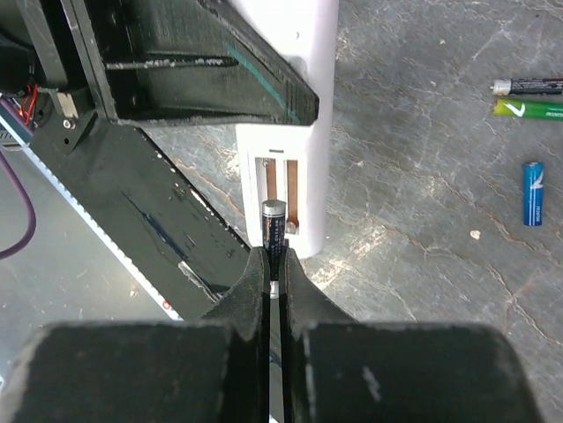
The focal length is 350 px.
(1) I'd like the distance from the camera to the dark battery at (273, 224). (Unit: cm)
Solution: Estimated at 13.9cm.
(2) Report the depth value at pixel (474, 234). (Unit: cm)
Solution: It's 25.2cm away.
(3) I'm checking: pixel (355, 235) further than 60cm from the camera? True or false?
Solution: false
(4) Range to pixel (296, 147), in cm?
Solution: About 15.4cm.
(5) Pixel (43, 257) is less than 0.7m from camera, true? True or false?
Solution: true
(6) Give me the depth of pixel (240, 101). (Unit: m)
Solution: About 0.138m from the camera.
